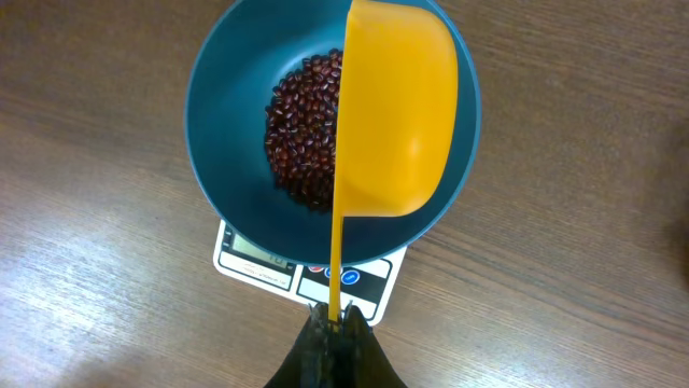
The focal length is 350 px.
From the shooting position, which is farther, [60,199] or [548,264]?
[60,199]

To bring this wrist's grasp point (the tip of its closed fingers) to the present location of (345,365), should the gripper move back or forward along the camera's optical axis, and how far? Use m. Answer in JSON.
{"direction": "back", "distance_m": 0.024}

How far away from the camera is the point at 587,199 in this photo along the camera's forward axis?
27.2 cm

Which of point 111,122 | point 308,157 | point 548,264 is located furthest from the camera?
point 111,122

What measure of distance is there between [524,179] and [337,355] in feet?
0.84

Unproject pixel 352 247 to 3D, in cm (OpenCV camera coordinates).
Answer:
(0.7, 3.3, 21.3)

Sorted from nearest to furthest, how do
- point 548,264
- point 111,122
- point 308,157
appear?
point 308,157 < point 548,264 < point 111,122

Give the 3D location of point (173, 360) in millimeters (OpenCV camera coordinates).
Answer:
(-161, 160, 333)

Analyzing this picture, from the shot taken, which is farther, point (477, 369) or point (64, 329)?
point (64, 329)

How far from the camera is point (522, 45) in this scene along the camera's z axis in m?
0.27

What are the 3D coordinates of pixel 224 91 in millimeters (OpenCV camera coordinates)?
(-77, -67, 230)

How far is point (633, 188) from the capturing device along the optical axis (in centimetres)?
26.7

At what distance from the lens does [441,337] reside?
0.29 metres

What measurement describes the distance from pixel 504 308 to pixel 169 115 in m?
0.34

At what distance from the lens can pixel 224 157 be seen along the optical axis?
0.23 m

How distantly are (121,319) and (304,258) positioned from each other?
9.81 inches

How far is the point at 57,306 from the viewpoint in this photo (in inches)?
13.72

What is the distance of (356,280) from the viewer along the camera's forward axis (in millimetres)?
282

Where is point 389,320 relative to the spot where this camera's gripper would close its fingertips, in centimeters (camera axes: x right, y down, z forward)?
(4.1, 7.4, 20.5)

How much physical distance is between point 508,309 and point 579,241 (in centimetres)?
7.8

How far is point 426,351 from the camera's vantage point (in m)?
0.30

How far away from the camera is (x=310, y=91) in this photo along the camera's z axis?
0.26 meters

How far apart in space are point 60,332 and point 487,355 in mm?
409

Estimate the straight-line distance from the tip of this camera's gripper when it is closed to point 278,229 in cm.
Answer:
14.1

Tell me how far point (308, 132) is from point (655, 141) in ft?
0.86

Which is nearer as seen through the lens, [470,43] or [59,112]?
[470,43]

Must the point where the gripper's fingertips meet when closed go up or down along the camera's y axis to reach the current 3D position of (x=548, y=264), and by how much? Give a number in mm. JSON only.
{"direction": "down", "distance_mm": 22}
